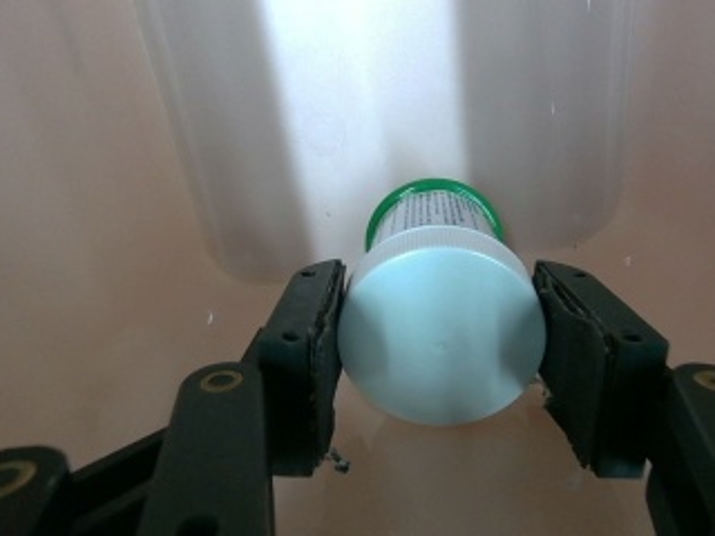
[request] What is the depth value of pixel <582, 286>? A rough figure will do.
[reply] 8 centimetres from the camera.
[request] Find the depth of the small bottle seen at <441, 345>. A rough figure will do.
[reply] The small bottle seen at <441, 345> sits about 8 centimetres away.
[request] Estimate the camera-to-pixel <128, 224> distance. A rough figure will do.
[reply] Close to 17 centimetres.
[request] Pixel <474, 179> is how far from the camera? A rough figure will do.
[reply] About 16 centimetres.
